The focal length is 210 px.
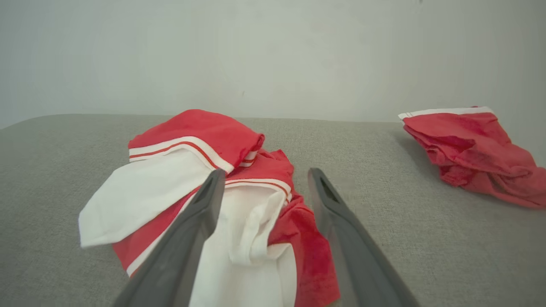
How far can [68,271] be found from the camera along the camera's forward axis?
179 mm

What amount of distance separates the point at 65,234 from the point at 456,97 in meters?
0.77

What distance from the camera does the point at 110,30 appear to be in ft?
1.65

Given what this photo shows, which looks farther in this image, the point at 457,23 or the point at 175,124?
the point at 457,23

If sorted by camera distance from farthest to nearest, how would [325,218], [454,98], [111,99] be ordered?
[111,99], [454,98], [325,218]

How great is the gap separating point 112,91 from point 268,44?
474mm

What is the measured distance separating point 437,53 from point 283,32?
349mm

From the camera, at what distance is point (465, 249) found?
19.0 centimetres

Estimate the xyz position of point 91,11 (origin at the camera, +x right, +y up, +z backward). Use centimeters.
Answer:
(-44.6, 38.6, -48.2)

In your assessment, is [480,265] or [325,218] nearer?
[325,218]

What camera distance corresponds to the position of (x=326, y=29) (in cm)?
45.5

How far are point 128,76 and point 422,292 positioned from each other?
2.457ft

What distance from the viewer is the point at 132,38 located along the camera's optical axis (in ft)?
1.67

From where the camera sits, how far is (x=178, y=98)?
0.59 meters

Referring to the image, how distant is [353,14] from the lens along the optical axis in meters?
0.43

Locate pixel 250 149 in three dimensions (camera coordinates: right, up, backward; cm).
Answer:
(-2.3, 2.0, -20.8)

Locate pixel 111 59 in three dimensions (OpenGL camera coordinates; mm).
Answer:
(-435, 294, -544)

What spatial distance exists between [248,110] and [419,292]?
1.741ft

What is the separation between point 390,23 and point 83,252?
24.85 inches

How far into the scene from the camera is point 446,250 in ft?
0.62

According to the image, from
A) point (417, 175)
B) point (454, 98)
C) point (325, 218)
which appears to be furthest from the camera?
point (454, 98)

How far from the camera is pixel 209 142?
0.21m

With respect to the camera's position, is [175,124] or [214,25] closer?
[175,124]
